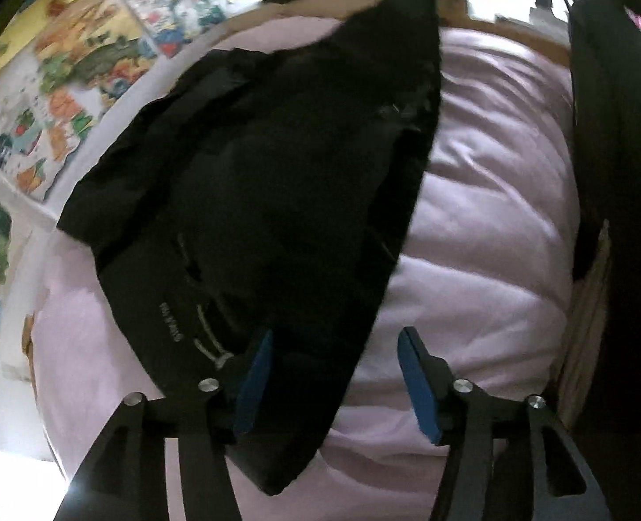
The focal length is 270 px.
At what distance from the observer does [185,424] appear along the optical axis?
56 millimetres

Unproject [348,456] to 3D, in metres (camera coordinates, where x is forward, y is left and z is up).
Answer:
(0.171, -0.020, -0.154)

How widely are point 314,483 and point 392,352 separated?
0.128 metres

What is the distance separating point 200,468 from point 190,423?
1.7 centimetres

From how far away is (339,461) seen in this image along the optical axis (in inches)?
6.67

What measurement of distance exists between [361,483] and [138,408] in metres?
0.192

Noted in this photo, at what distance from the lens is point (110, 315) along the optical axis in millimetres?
287

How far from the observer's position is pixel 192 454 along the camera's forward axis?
4.6cm

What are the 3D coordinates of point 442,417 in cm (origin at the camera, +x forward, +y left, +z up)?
(6.1, -3.4, -4.4)

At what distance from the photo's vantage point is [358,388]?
0.194 metres

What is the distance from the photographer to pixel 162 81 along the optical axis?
0.557m

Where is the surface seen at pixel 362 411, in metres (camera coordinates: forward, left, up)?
(0.186, -0.032, -0.118)

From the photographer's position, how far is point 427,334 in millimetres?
200

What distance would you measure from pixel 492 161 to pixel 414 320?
0.644 feet

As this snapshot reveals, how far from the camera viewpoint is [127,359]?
251 mm

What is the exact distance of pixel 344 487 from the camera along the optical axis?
0.525 feet

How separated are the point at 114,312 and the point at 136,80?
646 millimetres
